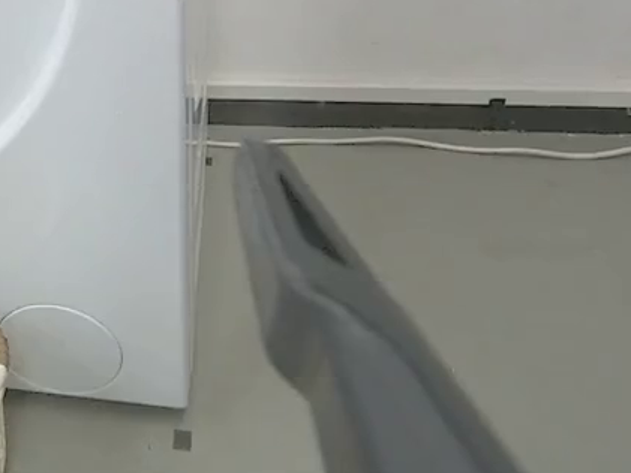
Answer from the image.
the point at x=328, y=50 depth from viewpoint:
41 inches
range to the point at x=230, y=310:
32 inches
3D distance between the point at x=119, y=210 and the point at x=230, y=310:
12 inches
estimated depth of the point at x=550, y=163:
44 inches
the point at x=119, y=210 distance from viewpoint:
21 inches
